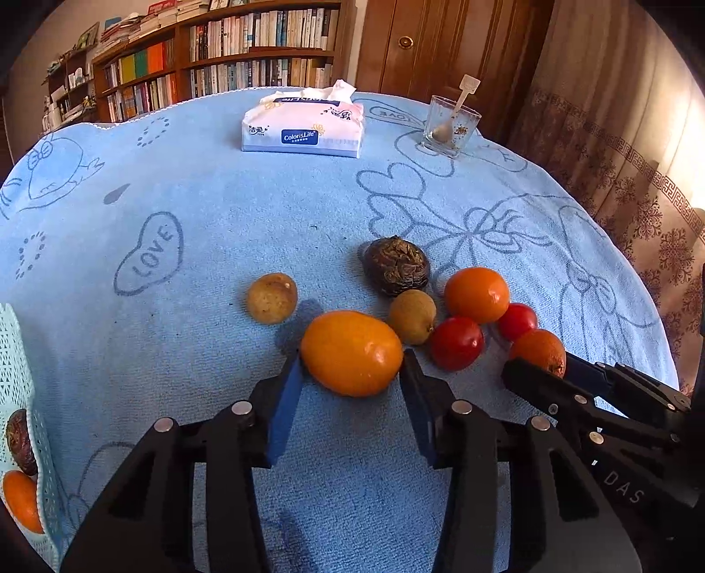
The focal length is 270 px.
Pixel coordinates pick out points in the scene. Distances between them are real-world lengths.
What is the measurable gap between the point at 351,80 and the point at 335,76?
18.8 cm

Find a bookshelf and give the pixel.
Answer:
(219, 59)

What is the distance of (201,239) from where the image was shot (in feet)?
0.55

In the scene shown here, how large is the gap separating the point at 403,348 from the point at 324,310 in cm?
4.8

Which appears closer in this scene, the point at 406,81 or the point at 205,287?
the point at 205,287

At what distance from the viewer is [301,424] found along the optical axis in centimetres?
11.0

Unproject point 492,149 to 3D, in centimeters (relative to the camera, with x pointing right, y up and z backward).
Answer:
(23.6, 22.9, -35.9)

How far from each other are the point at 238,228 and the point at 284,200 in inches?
1.80

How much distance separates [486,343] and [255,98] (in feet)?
1.47

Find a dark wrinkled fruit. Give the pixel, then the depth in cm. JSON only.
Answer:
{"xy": [396, 265], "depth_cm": 15.0}

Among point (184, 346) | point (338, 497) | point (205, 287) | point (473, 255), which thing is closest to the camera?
point (338, 497)

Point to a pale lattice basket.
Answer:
(18,374)

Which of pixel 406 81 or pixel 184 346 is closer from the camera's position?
pixel 184 346

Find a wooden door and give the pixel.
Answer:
[441, 44]

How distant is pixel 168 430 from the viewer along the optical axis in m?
0.06

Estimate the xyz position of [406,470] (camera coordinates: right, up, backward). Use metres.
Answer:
(0.026, -0.083, -0.102)

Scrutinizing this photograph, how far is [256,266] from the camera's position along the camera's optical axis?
16.2cm

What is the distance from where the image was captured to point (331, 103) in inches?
9.40

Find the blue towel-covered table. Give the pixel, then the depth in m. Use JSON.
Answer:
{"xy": [198, 351], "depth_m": 0.123}

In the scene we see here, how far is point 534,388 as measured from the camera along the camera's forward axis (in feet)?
0.34

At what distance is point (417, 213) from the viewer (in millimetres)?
217

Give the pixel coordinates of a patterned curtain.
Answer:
(639,198)

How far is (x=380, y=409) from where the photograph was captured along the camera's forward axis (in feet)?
0.39
